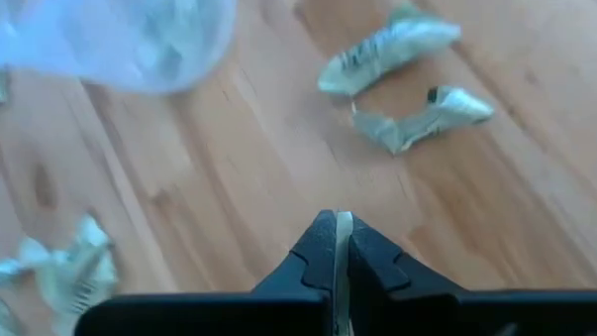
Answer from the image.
(1) Is pixel (78,17) nearer the camera than pixel (399,208), or is it the reverse?
Solution: Pixel (399,208)
(2) Camera distance of pixel (591,139) in cm?
Solution: 11.0 cm
(3) Depth of pixel (354,105) from the viewer in cm?
Solution: 14.4 cm
(4) At what distance from the camera does pixel (562,241) appear in cm?
Solution: 11.1 cm
(5) Please determine how far apart pixel (217,70) and pixel (354,105) are. Use cm.
Solution: 7.8 cm
(6) From this vantage point, how far off is pixel (233,83) in cm?
Solution: 16.9 cm
(7) So how far away from us is pixel (217,70) in this picture in cm?
Solution: 17.3 cm
(8) need distance pixel (78,17) to pixel (591,139)
Use cm.
Solution: 28.8 cm
